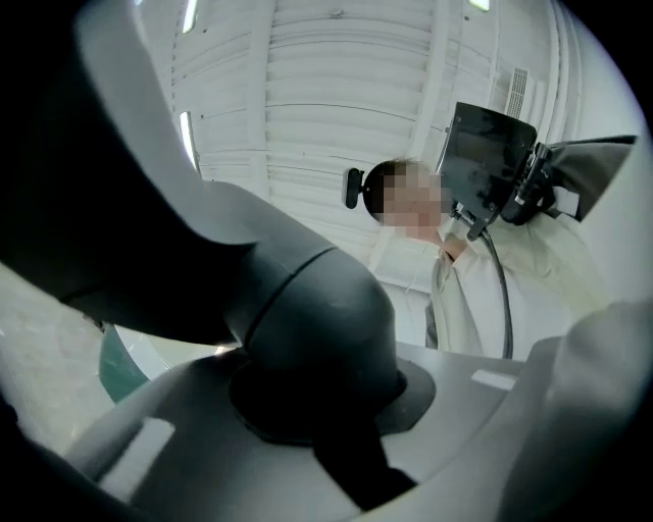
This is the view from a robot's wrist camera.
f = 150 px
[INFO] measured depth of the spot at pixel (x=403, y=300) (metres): 2.24
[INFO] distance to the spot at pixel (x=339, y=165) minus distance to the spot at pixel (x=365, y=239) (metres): -0.54
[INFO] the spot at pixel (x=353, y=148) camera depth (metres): 1.41
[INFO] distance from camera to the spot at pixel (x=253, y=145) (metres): 1.45
